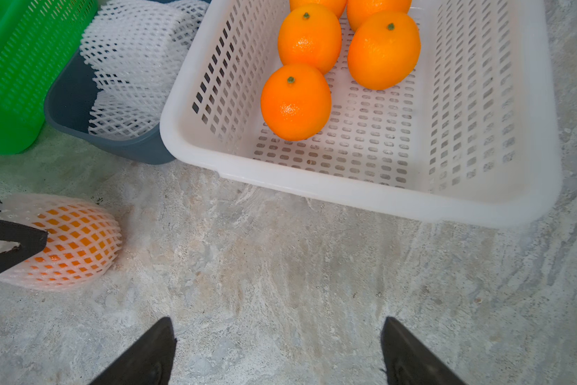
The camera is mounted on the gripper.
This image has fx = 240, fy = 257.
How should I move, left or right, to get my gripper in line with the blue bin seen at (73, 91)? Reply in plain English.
For alignment with the blue bin seen at (73, 91), the direction of travel is left.
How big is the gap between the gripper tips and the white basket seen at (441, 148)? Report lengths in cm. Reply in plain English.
Right now, the white basket seen at (441, 148) is 22.9cm from the gripper tips.
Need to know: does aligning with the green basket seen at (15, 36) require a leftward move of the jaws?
yes
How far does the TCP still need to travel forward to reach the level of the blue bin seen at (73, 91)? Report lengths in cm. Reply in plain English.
Projected onto the approach axis, the distance from the fingertips to the blue bin seen at (73, 91) comes to 24.6cm.
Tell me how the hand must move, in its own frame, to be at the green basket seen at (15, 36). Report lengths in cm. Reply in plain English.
In the end effector's own frame, reaching the green basket seen at (15, 36) takes a move of 32.3cm left, 12.1cm up and 27.8cm forward.
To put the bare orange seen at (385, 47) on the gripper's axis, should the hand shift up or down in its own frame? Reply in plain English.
To aim directly at the bare orange seen at (385, 47), the end effector must shift, in its own frame, up.
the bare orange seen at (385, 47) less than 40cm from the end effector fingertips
yes
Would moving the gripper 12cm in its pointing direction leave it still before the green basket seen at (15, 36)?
yes
